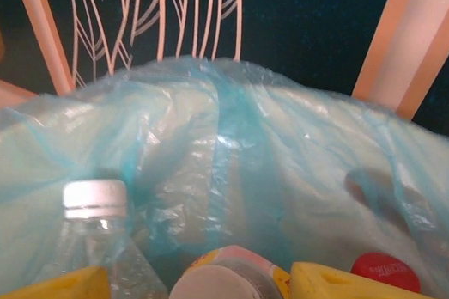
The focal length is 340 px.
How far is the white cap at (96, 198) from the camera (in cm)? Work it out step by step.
Real size ≈ 3.1 cm
Endpoints: (63, 198), (126, 198)
Size in the image = 126 − 63 = 63 px
Depth = focal length × real size ÷ size in the image = 340 × 3.1 ÷ 63 = 16.7 cm
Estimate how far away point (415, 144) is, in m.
0.132
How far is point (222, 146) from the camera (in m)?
0.177
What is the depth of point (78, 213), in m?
0.166
